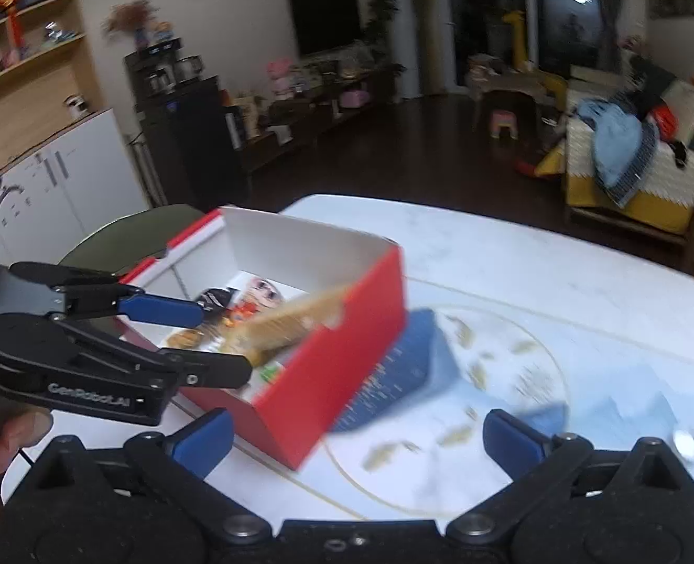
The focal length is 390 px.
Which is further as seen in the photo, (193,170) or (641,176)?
(193,170)

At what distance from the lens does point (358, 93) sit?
354.8 centimetres

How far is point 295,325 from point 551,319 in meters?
0.288

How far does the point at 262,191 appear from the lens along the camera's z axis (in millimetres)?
2663

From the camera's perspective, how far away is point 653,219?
1431 millimetres

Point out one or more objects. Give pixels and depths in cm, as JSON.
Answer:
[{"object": "box", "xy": [337, 351], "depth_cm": 32.3}, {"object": "table", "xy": [552, 278], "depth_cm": 46.1}]

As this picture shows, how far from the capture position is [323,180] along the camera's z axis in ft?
8.623

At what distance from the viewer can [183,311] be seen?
0.771 ft

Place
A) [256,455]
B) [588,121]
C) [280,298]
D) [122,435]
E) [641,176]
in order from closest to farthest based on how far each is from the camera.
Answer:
[256,455], [122,435], [280,298], [641,176], [588,121]

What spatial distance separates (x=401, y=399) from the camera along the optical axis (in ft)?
1.182

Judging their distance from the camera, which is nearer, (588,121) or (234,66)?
(588,121)

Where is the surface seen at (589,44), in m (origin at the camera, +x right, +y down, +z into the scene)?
(2.655, -2.773, 3.165)

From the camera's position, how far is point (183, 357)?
0.180 meters

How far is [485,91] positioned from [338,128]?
4.767ft

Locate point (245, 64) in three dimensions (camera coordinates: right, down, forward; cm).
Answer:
(-79.7, -171.4, 264.4)

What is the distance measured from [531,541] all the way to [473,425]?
306 millimetres

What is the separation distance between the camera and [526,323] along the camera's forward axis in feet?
1.346

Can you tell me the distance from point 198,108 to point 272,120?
2.783 ft
